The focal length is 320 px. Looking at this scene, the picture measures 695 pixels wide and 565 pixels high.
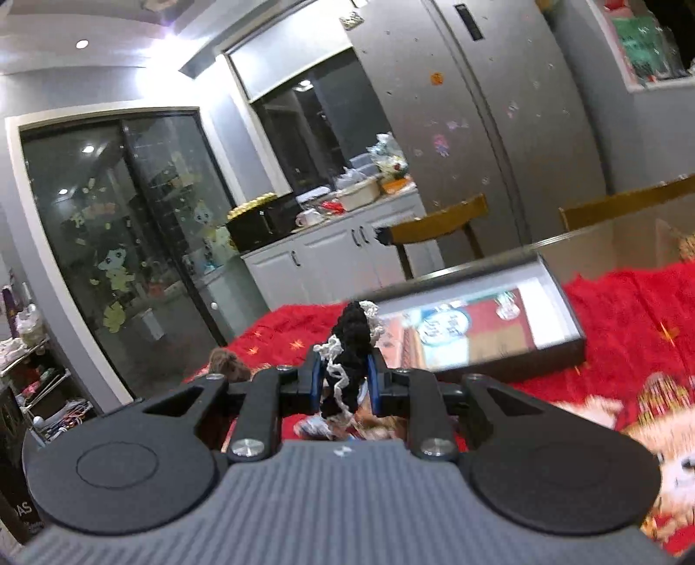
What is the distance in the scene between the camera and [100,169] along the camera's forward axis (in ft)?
4.720

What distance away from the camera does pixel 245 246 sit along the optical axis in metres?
2.254

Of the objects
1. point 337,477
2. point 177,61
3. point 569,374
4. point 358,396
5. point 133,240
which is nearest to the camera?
point 337,477

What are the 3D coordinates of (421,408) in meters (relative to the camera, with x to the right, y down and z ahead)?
(0.019, 0.032, 0.073)

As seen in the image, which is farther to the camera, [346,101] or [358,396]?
[346,101]

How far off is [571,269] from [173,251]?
2.034m

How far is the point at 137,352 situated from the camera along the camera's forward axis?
4.845ft

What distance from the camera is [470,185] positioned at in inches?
51.70

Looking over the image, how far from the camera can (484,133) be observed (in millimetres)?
1202

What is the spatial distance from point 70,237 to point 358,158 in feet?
5.982

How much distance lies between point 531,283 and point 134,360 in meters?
1.790

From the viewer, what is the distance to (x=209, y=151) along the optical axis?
2370 mm

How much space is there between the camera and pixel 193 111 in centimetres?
220.9

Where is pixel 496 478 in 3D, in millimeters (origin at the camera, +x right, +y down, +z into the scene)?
(26, 35, 43)

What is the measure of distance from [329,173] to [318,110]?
0.497 metres

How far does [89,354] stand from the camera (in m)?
1.125
